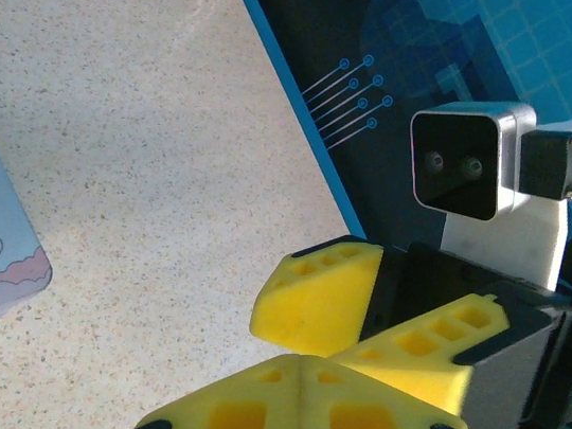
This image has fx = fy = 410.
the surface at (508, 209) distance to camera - 0.153 m.
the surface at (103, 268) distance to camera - 0.361 m.
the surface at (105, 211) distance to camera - 0.383 m.
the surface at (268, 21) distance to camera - 0.767 m.
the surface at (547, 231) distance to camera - 0.151 m.
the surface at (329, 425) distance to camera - 0.064 m.
